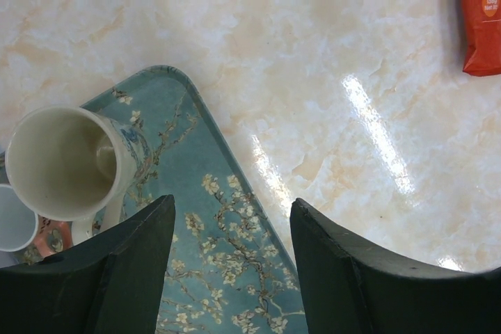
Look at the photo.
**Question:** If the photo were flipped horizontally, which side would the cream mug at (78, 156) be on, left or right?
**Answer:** right

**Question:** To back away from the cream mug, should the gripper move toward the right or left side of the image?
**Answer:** right

